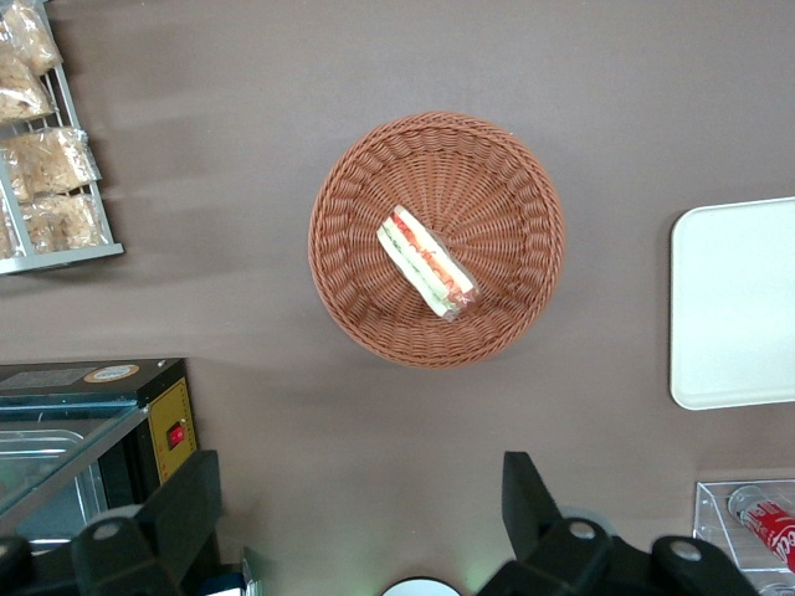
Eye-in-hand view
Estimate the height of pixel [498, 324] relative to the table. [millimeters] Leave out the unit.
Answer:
37
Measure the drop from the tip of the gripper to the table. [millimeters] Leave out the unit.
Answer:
463
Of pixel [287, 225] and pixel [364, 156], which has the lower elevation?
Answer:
pixel [287, 225]
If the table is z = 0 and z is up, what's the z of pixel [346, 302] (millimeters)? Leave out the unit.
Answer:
39
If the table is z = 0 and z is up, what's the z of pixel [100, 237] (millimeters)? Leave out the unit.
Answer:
35
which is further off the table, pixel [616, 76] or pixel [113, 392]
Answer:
pixel [113, 392]
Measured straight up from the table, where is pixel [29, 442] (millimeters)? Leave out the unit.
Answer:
152
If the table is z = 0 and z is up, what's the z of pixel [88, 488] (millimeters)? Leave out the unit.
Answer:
140
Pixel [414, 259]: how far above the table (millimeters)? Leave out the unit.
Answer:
88
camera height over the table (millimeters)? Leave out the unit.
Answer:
610
